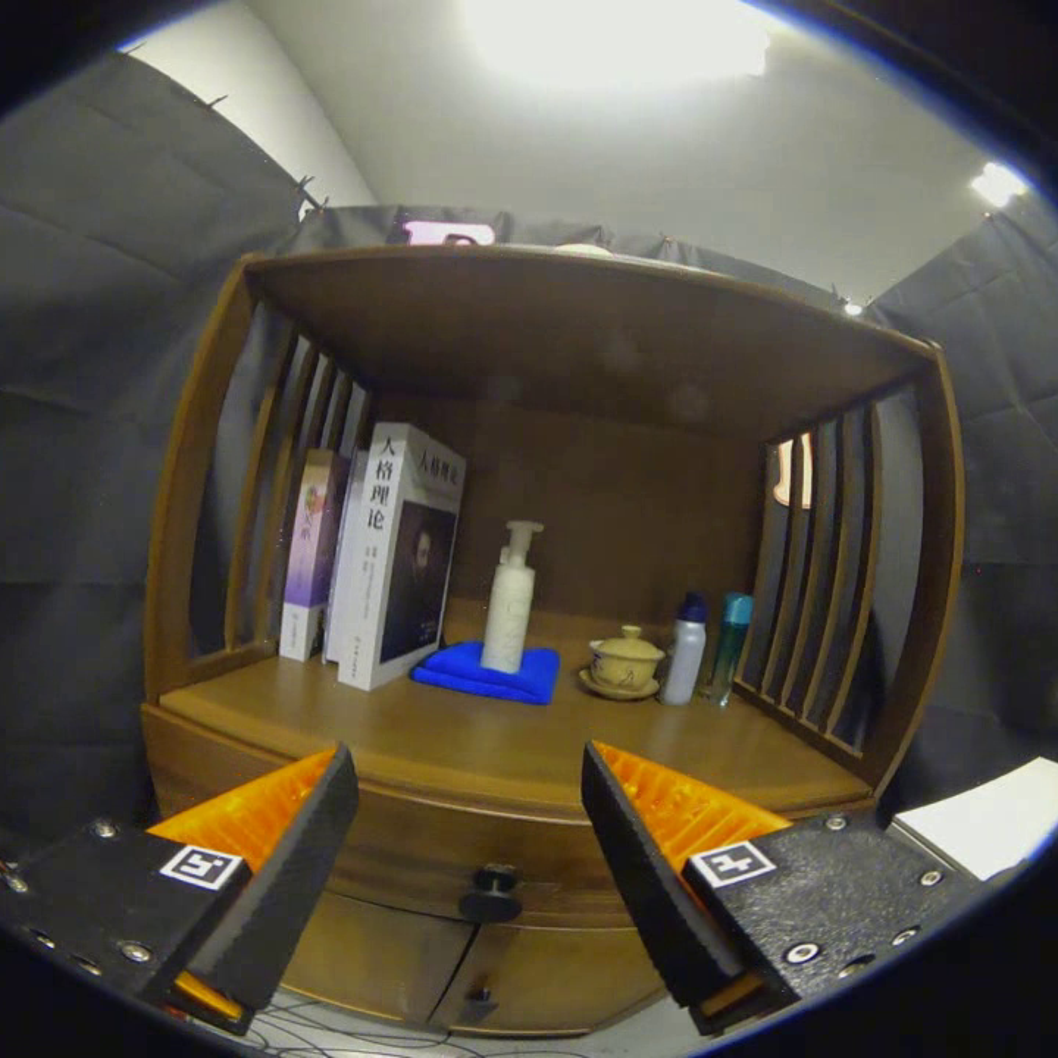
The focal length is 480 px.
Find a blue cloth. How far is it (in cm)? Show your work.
Position in the image: (448, 670)
Edge pixels: (422, 661), (556, 678)
Apparent span = √((556 − 422)² + (678 − 661)²) = 135 px
True span ≈ 13.7 cm
Depth = focal length × true span ÷ apparent span = 480 × 13.7 ÷ 135 = 48.7 cm
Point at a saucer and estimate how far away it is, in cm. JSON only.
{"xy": [612, 692], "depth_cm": 45.2}
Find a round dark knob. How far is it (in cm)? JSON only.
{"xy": [494, 876], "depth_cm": 22.9}
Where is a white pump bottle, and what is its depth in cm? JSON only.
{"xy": [507, 614], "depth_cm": 49.4}
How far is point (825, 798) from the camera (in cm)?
21.8
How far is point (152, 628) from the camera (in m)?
0.28
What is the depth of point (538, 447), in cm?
59.2
